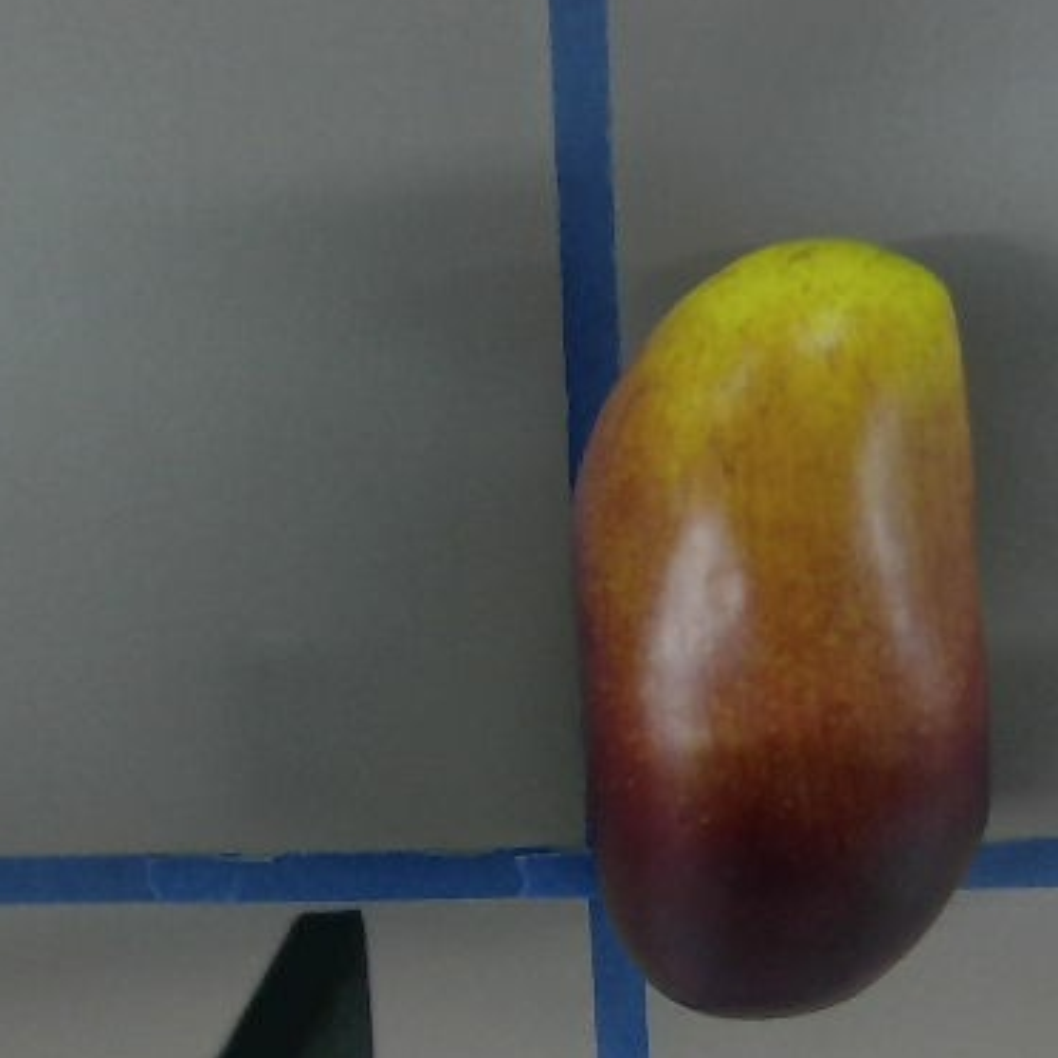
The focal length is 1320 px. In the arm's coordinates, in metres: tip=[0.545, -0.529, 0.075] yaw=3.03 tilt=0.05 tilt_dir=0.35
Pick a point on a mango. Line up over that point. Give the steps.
Mango: at (775, 484)
Where the gripper would land: (756, 845)
Error right in the image: about 0.003 m
Error up in the image: about 0.051 m
Image right, in the arm's axes = (cos(yaw), sin(yaw)) = (cos(3.03), sin(3.03)) = (-0.994, 0.111)
Image up, in the arm's axes = (-sin(yaw), cos(yaw)) = (-0.111, -0.994)
Move = error right * image right + error up * image up = 0.003 * (-0.994, 0.111) + 0.051 * (-0.111, -0.994) = (-0.009, -0.050) m
Target = tip + move = (0.545, -0.529) + (-0.009, -0.050) = (0.536, -0.579) m
Length of the move = sqrt((-0.009)^2 + (-0.050)^2) = 0.051 m
Lined up to begin with (within 0.02 m)? 0.051 >= 0.02, so no
